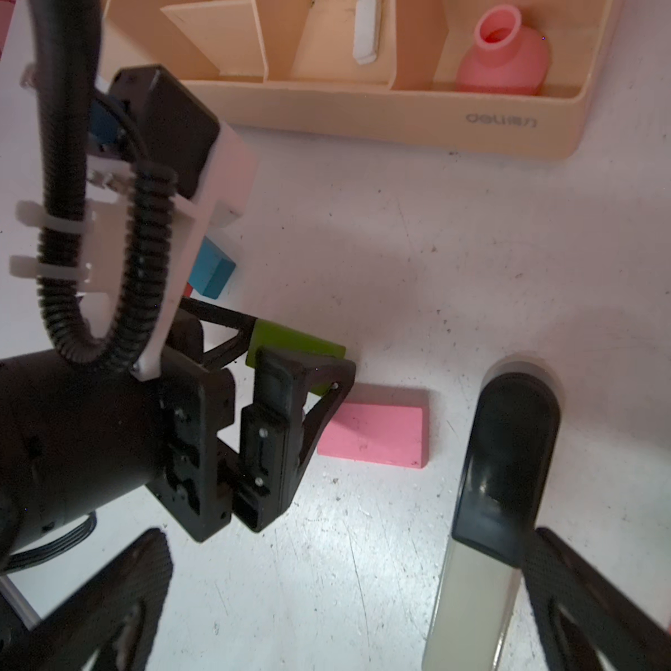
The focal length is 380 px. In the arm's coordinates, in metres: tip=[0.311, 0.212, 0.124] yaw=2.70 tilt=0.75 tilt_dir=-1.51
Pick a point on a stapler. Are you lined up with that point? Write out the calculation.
Stapler: at (505, 453)
Spot straight below the gripper: (442, 475)
Error right in the image ≈ 0.034 m
Error up in the image ≈ 0.018 m
Image right, in the arm's axes = (cos(yaw), sin(yaw)) = (cos(2.70), sin(2.70)) = (-0.904, 0.427)
Image up, in the arm's axes = (-sin(yaw), cos(yaw)) = (-0.427, -0.904)
Move = error right * image right + error up * image up = 0.034 * (-0.904, 0.427) + 0.018 * (-0.427, -0.904) = (-0.038, -0.002) m
Target = tip + move = (0.311, 0.212) + (-0.038, -0.002) = (0.273, 0.210) m
Length of the move = sqrt((-0.038)^2 + (-0.002)^2) = 0.038 m
Lined up (within 0.02 m)? 0.038 >= 0.02, so no
